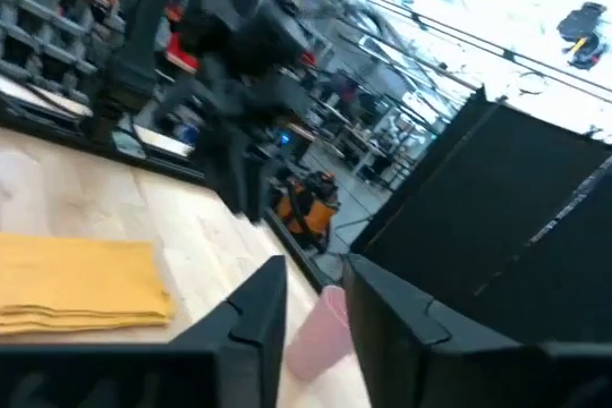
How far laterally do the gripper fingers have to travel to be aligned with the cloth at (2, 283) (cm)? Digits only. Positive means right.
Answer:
-25.0
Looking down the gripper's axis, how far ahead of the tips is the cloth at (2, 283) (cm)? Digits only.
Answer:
17.5
